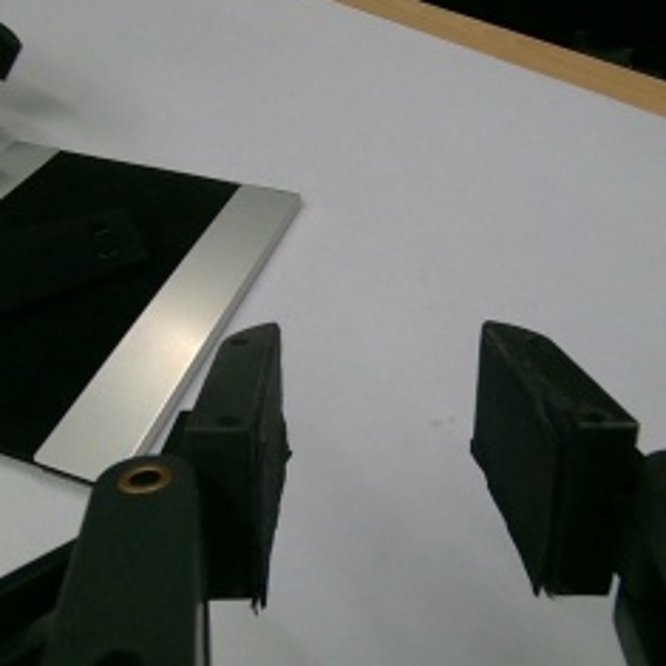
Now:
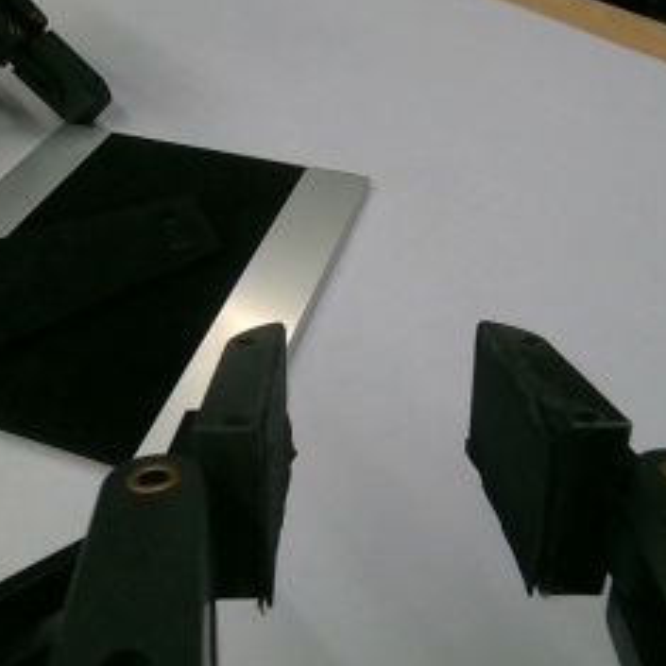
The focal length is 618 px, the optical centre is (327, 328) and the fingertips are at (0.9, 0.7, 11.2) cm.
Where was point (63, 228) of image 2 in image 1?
out of view
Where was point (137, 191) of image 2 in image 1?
[71, 205]
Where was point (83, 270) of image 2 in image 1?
[11, 278]
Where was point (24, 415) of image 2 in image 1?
out of view
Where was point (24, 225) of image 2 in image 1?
out of view
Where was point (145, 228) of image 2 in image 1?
[75, 239]
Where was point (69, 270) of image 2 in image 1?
out of view
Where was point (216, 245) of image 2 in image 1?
[143, 254]
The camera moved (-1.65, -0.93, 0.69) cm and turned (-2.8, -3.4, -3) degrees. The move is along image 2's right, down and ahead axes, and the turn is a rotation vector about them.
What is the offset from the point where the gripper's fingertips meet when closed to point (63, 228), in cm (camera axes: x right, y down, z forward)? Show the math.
Same point in image 1: out of view, so can't triangulate
Estimated depth ~ 24.5 cm
Right of the camera = (x - centre x) * depth / focal length = (63 - 327) * 24.5 / 618 = -10.5 cm
Down from the camera = (y - centre y) * depth / focal length = (228 - 328) * 24.5 / 618 = -4.0 cm
From the fingertips = (right, down, depth) - fingertips = (-10.5, -4.0, 24.5) - (0.9, 0.7, 11.2) = (-11.4, -4.7, 13.3) cm
Would closing now pinch that exact spot? no
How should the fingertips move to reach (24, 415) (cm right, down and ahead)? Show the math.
Same point in image 1: out of view, so can't triangulate
Estimated depth ~ 19.3 cm
Right of the camera = (x - centre x) * depth / focal length = (24 - 327) * 19.3 / 618 = -9.5 cm
Down from the camera = (y - centre y) * depth / focal length = (415 - 328) * 19.3 / 618 = 2.7 cm
From the fingertips = (right, down, depth) - fingertips = (-9.5, 2.7, 19.3) - (0.9, 0.7, 11.2) = (-10.4, 2.0, 8.1) cm
Would closing now pinch that exact spot? no
